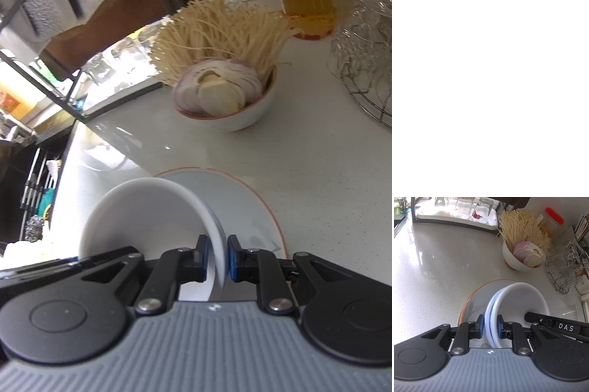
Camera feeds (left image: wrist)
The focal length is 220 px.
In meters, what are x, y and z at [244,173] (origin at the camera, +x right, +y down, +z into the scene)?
(0.052, -0.025, 0.236)

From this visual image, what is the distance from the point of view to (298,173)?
8.28 inches

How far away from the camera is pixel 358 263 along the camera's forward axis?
157 mm

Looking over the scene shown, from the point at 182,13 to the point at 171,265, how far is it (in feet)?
0.831

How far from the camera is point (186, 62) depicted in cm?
20.2

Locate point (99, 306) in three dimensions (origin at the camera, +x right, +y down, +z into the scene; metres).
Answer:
(-0.028, 0.031, 0.054)

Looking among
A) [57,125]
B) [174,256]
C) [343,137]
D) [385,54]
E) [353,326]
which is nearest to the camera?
[353,326]

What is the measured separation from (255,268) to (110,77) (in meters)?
0.464

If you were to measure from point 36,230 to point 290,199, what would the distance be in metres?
0.584

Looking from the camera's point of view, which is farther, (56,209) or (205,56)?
(56,209)

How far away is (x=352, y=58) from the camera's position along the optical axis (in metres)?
0.147

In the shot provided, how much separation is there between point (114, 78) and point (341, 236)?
1.548ft

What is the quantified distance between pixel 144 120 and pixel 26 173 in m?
0.500

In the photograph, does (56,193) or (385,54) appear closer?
(385,54)

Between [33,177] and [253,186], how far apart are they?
0.634 m

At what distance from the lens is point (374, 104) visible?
18.1 cm

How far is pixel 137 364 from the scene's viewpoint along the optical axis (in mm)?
36

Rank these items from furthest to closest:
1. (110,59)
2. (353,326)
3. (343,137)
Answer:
(110,59) → (343,137) → (353,326)

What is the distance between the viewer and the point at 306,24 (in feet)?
0.788

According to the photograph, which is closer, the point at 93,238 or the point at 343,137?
the point at 93,238

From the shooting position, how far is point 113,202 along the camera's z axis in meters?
0.162

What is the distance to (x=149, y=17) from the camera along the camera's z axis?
26.1 centimetres

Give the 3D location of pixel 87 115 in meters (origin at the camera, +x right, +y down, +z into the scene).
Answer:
(-0.231, -0.165, 0.408)
